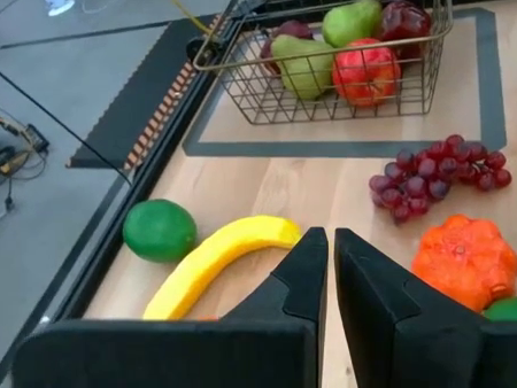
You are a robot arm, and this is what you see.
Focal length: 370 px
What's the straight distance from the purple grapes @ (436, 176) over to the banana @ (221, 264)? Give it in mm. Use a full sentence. Measured point to point, the purple grapes @ (436, 176) and the banana @ (221, 264) are 225 millimetres apart.
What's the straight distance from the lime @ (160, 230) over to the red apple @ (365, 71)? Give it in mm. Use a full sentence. Measured point to point, the lime @ (160, 230) and the red apple @ (365, 71) are 269 millimetres apart.
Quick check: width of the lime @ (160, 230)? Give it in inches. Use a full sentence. A gripper closing on the lime @ (160, 230) needs an opening of about 3.0 inches.
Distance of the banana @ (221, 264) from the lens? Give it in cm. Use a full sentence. From where the picture was taken, the banana @ (221, 264) is about 37.2 centimetres away.
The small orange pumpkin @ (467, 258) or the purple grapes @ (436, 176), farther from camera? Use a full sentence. Between the purple grapes @ (436, 176) and the small orange pumpkin @ (467, 258), the one that lies farther from the camera is the purple grapes.
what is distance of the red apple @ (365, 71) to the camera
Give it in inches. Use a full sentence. From where the picture was taken, the red apple @ (365, 71) is about 15.4 inches away.
